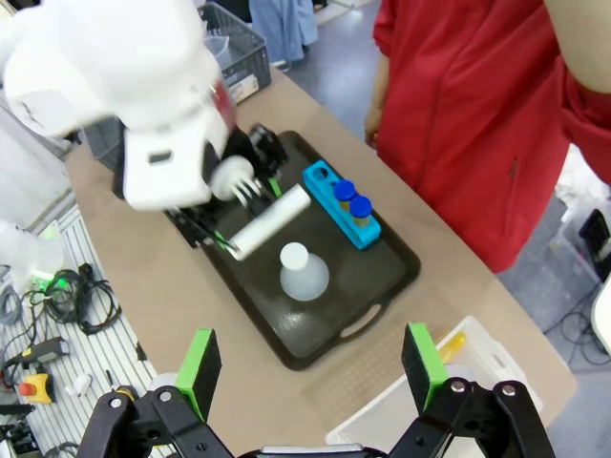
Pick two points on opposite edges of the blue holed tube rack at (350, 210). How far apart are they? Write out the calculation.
Physical span ≈ 17.4 cm
Edges: (313, 164), (375, 239)
Apparent span = √((375 − 313)² + (239 − 164)²) = 97 px
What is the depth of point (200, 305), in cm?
61.1
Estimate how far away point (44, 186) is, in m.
1.631
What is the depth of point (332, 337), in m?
0.562
